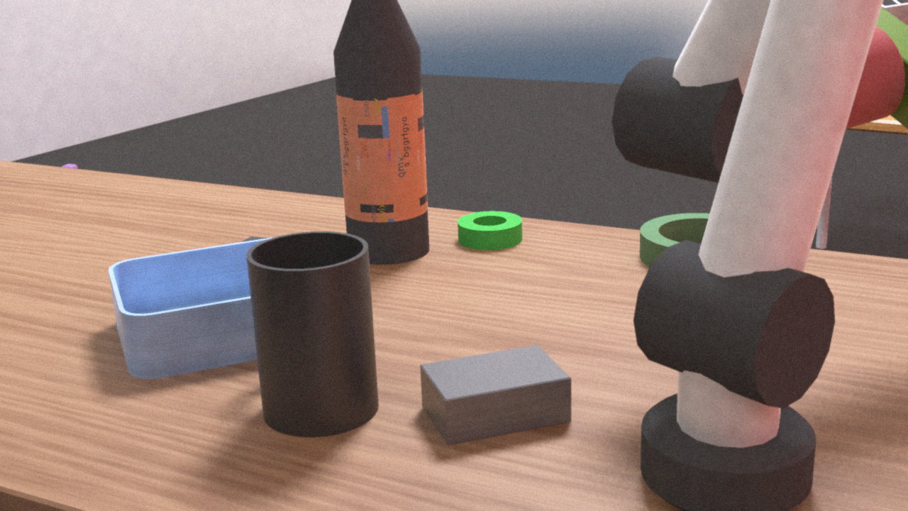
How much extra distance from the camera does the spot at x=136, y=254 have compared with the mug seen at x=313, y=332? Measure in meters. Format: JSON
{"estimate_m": 0.373}
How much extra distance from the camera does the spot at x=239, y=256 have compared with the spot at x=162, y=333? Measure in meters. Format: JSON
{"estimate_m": 0.138}
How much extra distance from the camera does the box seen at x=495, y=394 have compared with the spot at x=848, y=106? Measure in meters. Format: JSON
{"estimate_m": 0.101}
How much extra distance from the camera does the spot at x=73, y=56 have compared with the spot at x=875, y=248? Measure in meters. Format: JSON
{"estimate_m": 1.543}
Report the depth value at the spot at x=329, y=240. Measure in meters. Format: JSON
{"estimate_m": 0.696}
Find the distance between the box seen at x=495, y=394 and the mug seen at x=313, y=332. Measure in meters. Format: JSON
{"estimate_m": 0.115}
